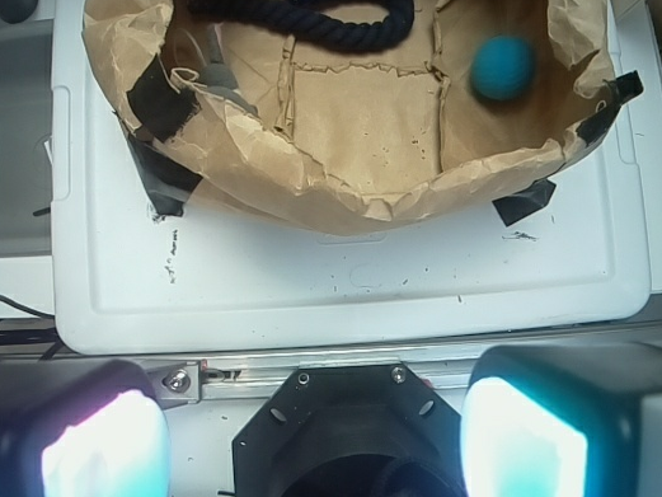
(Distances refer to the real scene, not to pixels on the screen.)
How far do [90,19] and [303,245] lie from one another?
6.91 inches

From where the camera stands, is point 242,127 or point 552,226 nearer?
point 242,127

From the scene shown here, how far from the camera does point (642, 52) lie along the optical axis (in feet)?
1.00

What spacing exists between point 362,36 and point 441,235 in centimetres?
14.6

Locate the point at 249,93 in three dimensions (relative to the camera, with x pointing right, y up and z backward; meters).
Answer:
(-0.055, 0.107, -0.282)

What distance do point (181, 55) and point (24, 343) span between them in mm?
231

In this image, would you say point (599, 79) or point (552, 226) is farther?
point (552, 226)

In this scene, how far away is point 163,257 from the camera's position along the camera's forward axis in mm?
279

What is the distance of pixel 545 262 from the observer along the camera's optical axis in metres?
0.29

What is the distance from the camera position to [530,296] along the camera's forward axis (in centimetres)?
29.1

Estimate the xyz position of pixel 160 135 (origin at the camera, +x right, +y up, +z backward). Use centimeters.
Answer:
(-7.0, 4.7, -16.8)

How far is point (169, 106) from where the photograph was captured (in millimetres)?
163

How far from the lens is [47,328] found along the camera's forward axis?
0.909ft

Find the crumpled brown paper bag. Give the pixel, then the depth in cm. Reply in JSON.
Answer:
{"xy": [292, 176], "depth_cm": 16.4}

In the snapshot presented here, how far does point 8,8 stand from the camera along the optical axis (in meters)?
0.27

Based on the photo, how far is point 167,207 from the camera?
27.3 centimetres

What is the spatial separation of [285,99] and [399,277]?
0.14 m

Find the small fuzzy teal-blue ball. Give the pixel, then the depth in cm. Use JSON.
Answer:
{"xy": [502, 65], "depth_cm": 25.5}
